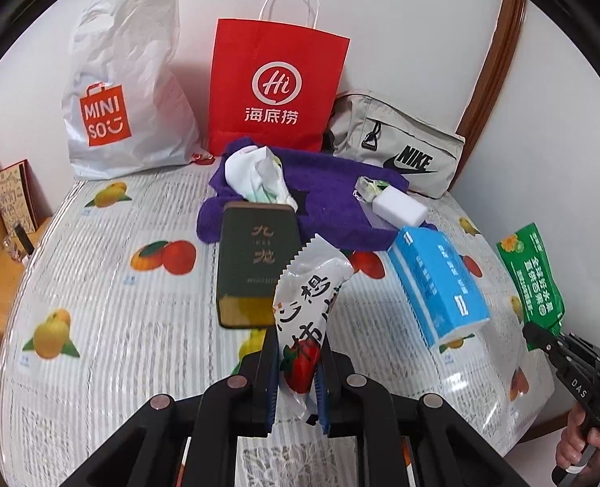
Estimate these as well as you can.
Query: Compared with the surface at 487,269, is the fruit-print tablecloth at 115,313 farther from the camera? True or false?
Result: False
Query: What is the distance between the red paper bag at 276,84 and the fruit-print tablecloth at 115,313, measured point to point? Roughly is fine. Don't use digits.
Result: Forty-two centimetres
Query: Need depth of the dark green tin at 256,268 from the camera. Roughly is fine. Don't use digits.
Result: Twenty-one centimetres
